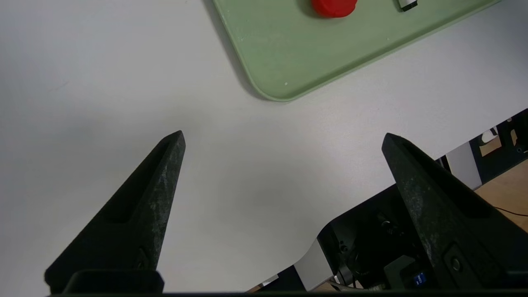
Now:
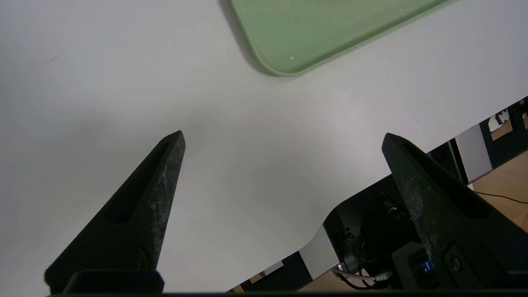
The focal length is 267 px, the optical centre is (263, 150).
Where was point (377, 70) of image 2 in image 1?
[367, 94]
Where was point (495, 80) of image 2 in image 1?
[480, 103]
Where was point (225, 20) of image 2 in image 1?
[222, 49]
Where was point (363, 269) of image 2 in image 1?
[357, 281]
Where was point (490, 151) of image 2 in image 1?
[480, 166]
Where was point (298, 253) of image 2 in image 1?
[293, 267]
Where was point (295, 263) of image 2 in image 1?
[290, 277]
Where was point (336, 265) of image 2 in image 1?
[331, 276]
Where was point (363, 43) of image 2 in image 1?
[353, 70]
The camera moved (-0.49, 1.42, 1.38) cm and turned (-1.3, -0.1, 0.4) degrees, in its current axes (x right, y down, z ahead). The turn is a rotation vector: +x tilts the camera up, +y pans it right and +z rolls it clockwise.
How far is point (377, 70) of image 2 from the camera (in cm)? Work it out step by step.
Same point in image 1: (367, 94)
Lens distortion: small
With the camera's turn undone = (367, 94) rotated by (1.3, 0.1, -0.4) degrees = (368, 87)
Parallax in y = 87 - 70 = 17 px
Pixels from centre = 87 - 150 = -63 px
Depth = (focal length × move down - pixels from centre × move ahead) / parallax = (267 × 1.42 - (-63) × 1.38) / 17 = (379.14 - (-86.94)) / 17 = 466.08 / 17 = 27.4 cm
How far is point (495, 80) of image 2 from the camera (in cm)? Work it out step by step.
Same point in image 1: (480, 103)
Lens distortion: small
With the camera's turn undone = (480, 103) rotated by (1.3, 0.1, -0.4) degrees = (481, 95)
Parallax in y = 95 - 80 = 15 px
Pixels from centre = 95 - 150 = -55 px
Depth = (focal length × move down - pixels from centre × move ahead) / parallax = (267 × 1.42 - (-55) × 1.38) / 15 = (379.14 - (-75.9)) / 15 = 455.04 / 15 = 30.3 cm
